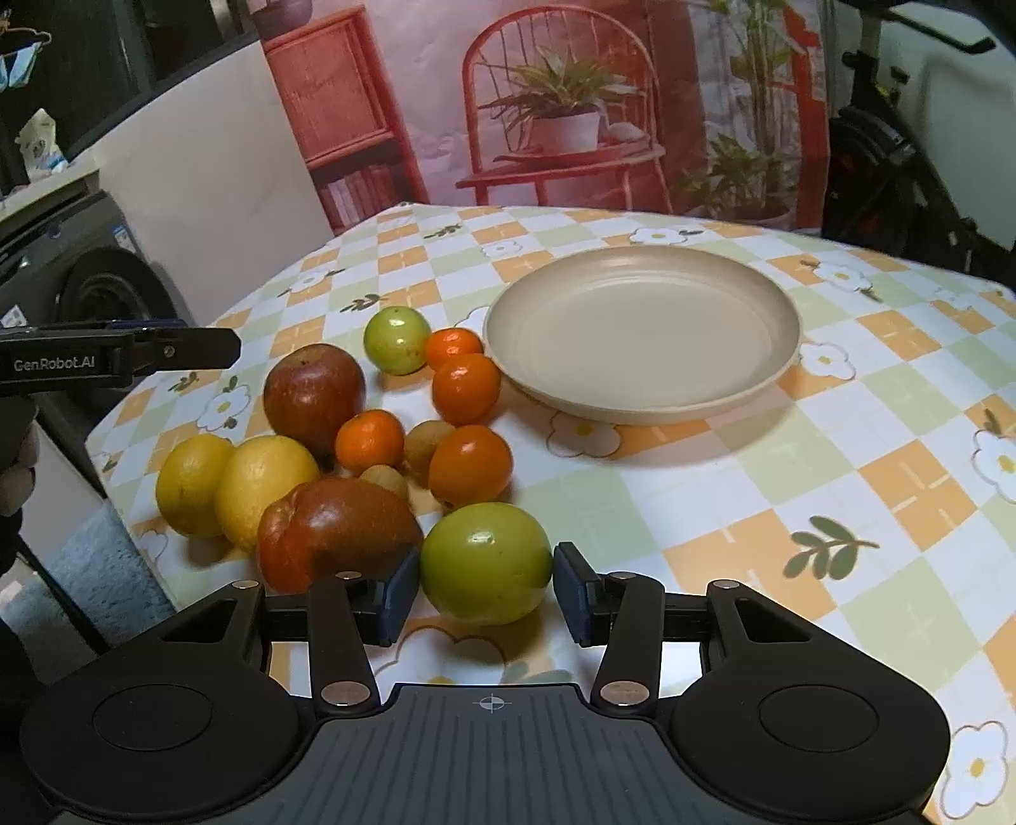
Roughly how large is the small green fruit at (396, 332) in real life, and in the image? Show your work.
Physical size ≈ 4.6 cm
Opposite edges: (390, 375), (401, 305)
Size in the image = √((401 − 390)² + (375 − 305)²) = 71 px
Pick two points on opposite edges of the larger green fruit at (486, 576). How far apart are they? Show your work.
Physical size ≈ 3.8 cm
Opposite edges: (486, 502), (486, 626)
Size in the image = 626 − 502 = 124 px
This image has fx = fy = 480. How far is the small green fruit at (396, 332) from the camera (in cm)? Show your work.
Depth = focal length × physical size ÷ size in the image = 480 × 4.6 ÷ 71 = 31.1 cm
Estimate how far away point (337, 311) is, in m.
0.427
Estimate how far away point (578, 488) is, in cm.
21.6
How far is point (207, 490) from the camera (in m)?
0.214
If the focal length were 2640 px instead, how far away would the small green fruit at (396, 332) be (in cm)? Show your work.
Depth = focal length × physical size ÷ size in the image = 2640 × 4.6 ÷ 71 = 171.0 cm
